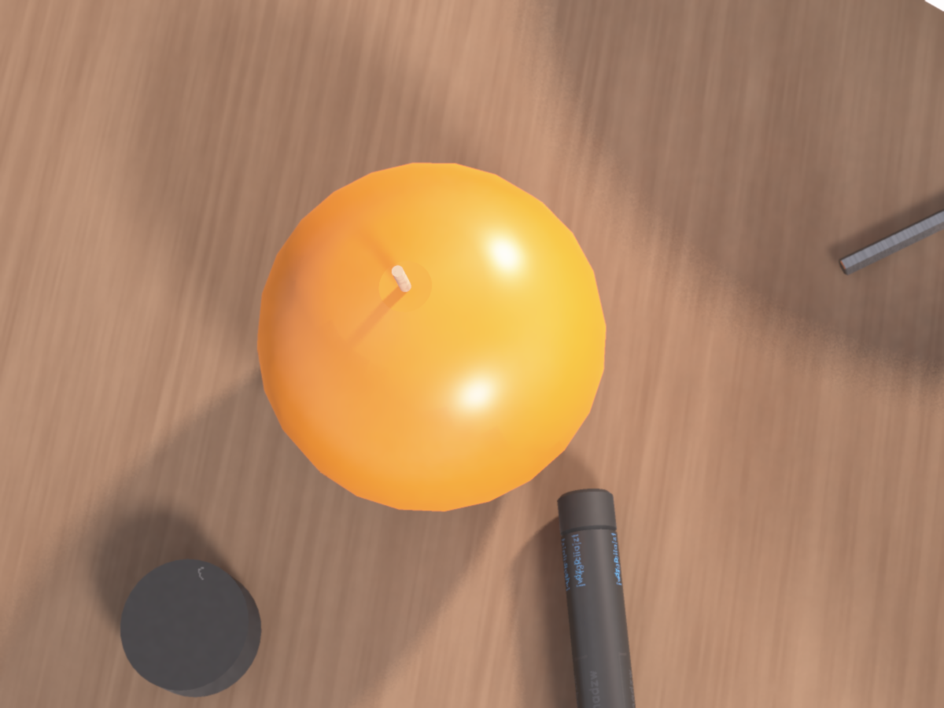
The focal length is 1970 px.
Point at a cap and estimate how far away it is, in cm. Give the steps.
Pixel: (190, 628)
Endpoints: (127, 598), (254, 657)
Span in pixels = sqrt((254 - 127)^2 + (657 - 598)^2) = 140 px
Actual span ≈ 3.4 cm
Depth = focal length * actual span / span in pixels = 1970 * 3.4 / 140 = 47.8 cm
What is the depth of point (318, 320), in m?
0.429
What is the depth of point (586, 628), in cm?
46.0
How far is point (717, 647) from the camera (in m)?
0.468
